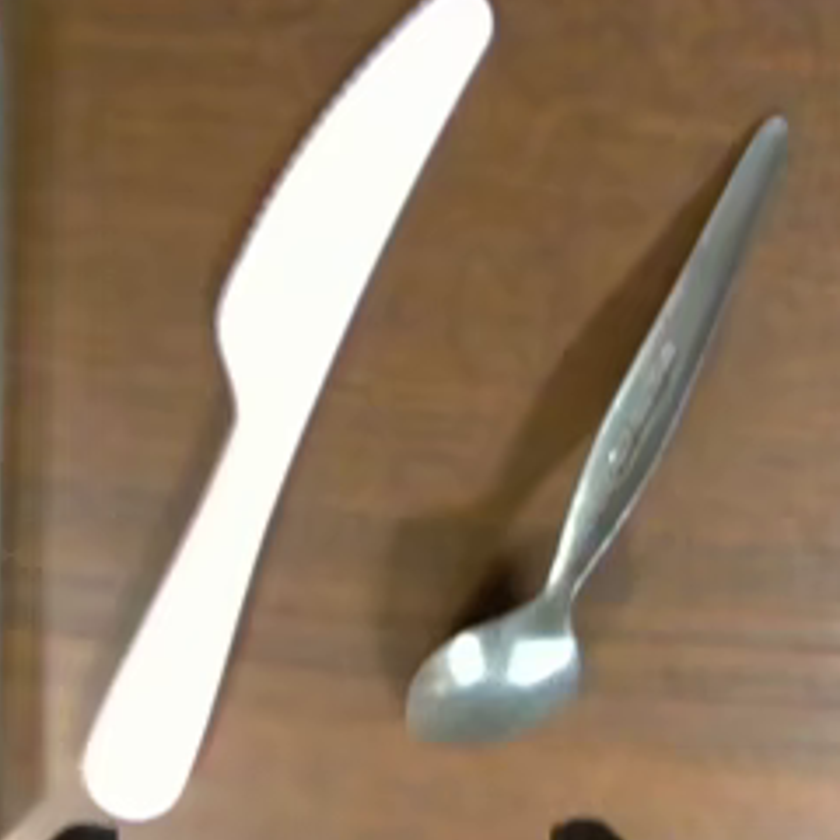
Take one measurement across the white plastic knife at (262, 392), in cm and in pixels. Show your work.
Actual span ≈ 17.5 cm
Endpoints: (96, 801), (423, 0)
Span in pixels = √((423 - 96)² + (801 - 0)²) = 865 px
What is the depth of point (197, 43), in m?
0.196
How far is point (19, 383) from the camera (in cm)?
22.1
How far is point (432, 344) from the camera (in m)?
0.206
